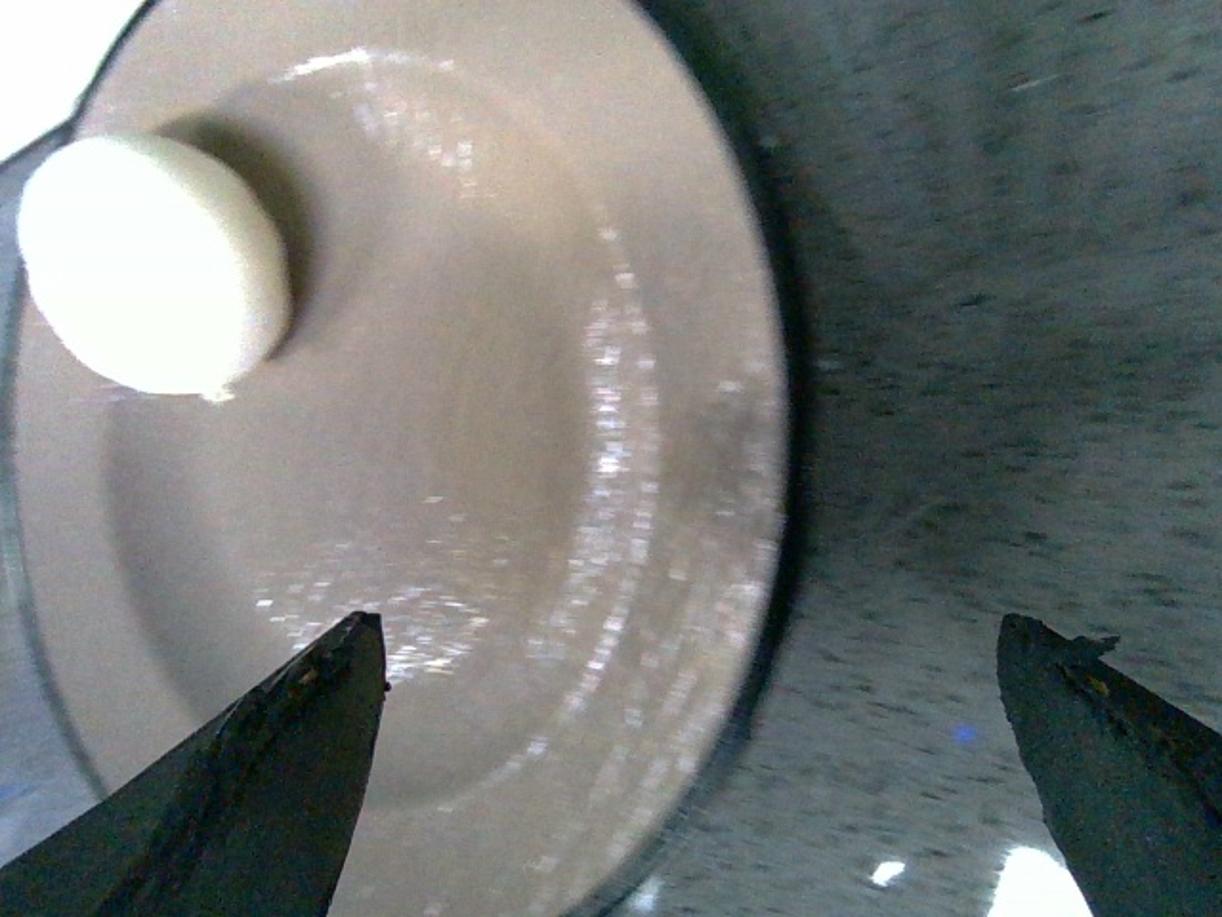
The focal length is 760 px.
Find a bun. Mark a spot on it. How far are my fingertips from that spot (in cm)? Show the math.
Where the fingertips would meet: at (671, 638), depth ≈ 10.0 cm
Bun: at (155, 264), depth ≈ 17.3 cm
Forward = object depth − fingertip depth = 17.3 − 10.0 = 7.3 cm
Right of the fingertips ≈ -11.2 cm
Down from the fingertips ≈ -6.9 cm
Distance = √(forward² + right² + down²) = √(7.3² + (-11.2)² + (-6.9)²) = 15.0 cm
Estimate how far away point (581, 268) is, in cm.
15.0
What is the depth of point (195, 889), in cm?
6.3
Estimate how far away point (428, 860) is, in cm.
15.5
